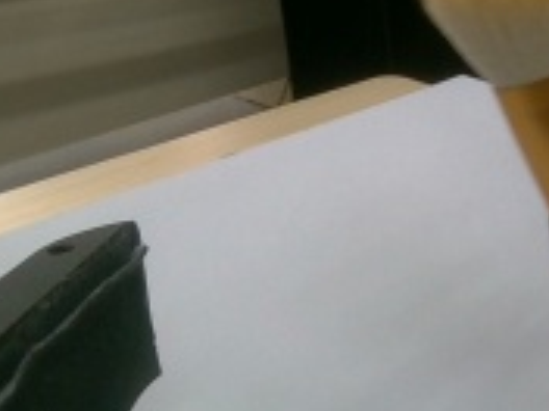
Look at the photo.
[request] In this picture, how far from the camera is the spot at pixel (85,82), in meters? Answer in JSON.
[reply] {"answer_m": 1.641}
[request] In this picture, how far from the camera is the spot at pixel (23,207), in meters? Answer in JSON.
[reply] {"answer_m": 0.516}
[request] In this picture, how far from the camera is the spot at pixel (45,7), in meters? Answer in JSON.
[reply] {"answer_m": 1.522}
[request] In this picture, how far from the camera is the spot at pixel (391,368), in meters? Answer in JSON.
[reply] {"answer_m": 0.306}
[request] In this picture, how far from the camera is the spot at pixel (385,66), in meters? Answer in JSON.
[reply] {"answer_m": 1.579}
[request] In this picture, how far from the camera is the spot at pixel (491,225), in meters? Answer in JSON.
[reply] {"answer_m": 0.406}
